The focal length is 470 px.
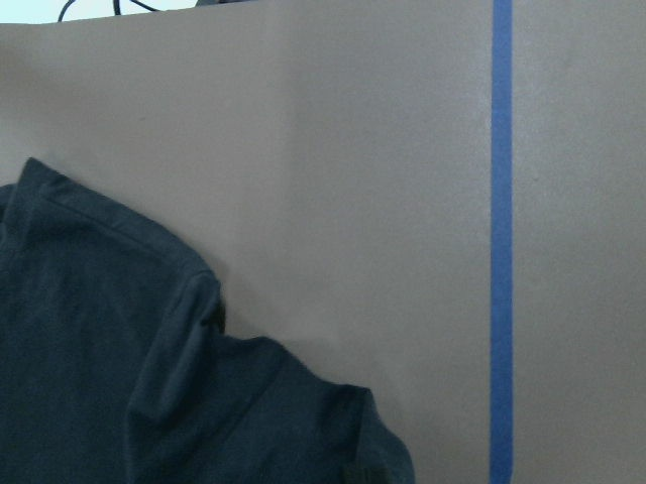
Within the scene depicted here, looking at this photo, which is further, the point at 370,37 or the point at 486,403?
the point at 370,37

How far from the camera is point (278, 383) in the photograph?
0.807ft

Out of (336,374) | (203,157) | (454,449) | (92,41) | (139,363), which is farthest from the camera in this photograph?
(92,41)

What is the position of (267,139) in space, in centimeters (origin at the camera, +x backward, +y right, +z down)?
(-29.2, -3.5, -6.3)

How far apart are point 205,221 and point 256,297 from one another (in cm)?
6.0

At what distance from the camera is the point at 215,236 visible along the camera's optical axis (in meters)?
0.284

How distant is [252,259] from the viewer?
276 millimetres

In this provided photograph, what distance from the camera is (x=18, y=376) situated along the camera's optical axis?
288 mm

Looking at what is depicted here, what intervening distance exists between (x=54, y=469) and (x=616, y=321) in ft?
1.004

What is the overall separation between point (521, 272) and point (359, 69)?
0.154 m

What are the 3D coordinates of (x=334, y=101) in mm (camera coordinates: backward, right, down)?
(-287, 6, -86)

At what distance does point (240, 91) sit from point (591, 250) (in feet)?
0.742

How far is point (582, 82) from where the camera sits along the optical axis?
257mm

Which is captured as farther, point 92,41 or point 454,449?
point 92,41

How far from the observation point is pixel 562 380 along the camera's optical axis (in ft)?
0.742

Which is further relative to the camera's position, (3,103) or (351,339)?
(3,103)

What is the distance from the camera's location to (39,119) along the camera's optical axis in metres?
0.335

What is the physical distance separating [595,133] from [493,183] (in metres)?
0.059

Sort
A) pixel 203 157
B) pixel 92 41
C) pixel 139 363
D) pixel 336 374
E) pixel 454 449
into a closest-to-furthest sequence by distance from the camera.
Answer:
1. pixel 454 449
2. pixel 336 374
3. pixel 139 363
4. pixel 203 157
5. pixel 92 41

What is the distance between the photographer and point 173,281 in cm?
28.1

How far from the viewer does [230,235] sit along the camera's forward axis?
28.2cm

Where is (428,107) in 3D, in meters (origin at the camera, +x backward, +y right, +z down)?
(-0.273, 0.061, -0.078)

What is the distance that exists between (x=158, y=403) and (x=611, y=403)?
0.227 meters
